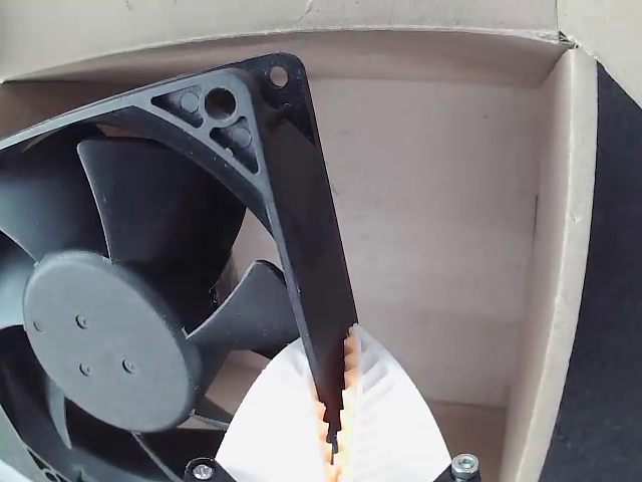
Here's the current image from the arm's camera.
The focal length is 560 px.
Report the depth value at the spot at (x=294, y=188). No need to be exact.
Roughly 11 cm
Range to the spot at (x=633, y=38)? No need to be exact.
Roughly 15 cm
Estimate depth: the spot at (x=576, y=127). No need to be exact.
Roughly 10 cm
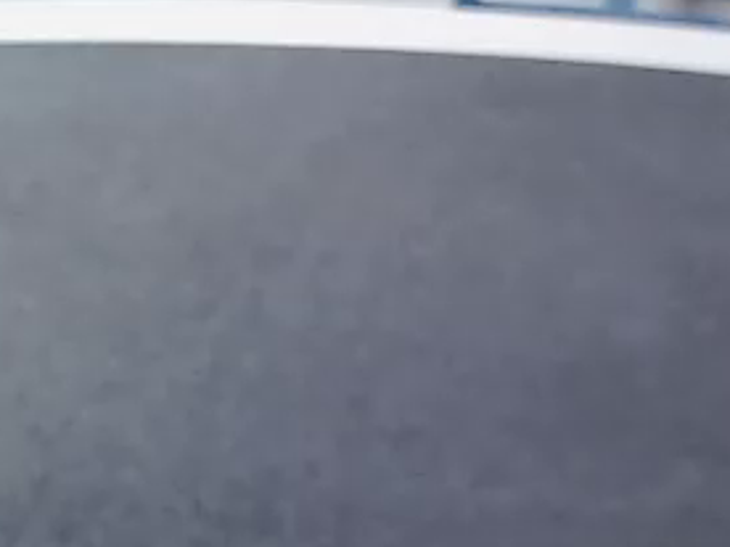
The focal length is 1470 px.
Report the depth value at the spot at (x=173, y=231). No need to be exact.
Roughly 68 cm
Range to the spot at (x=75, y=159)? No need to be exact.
Roughly 78 cm
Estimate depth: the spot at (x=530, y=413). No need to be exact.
Roughly 53 cm
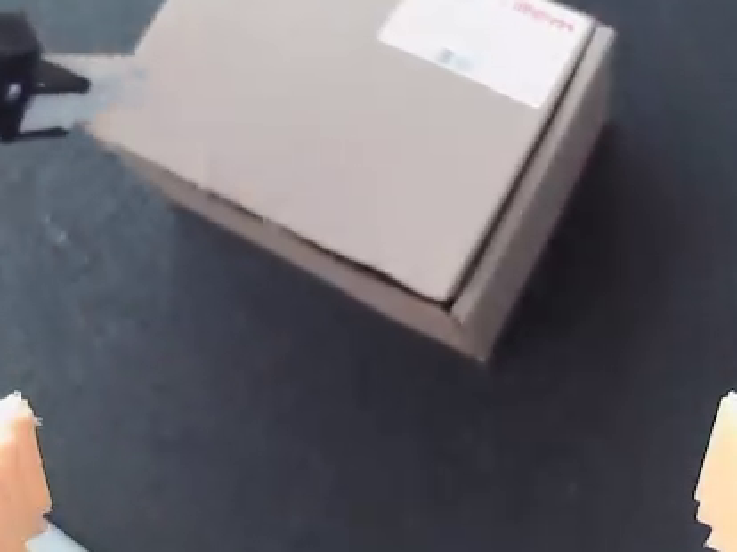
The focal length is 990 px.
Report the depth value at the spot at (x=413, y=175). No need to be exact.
Roughly 35 cm
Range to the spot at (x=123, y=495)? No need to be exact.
Roughly 44 cm
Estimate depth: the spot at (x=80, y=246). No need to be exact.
Roughly 48 cm
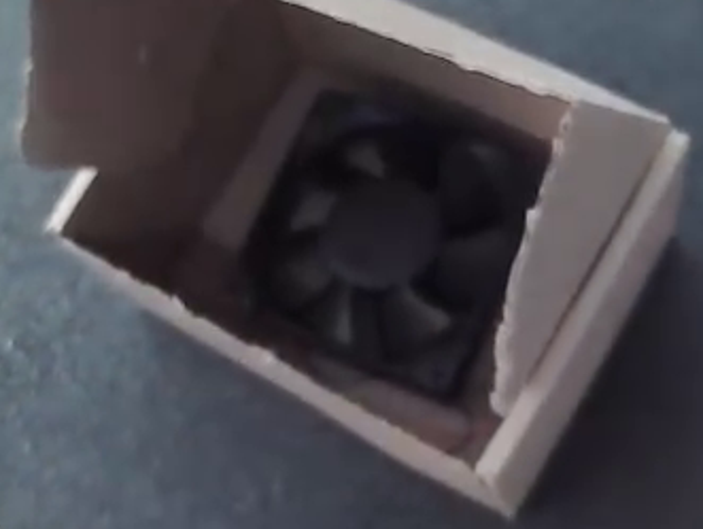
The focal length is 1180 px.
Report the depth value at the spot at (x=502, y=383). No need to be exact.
Roughly 33 cm
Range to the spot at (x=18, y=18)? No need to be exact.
Roughly 54 cm
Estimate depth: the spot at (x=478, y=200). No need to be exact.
Roughly 43 cm
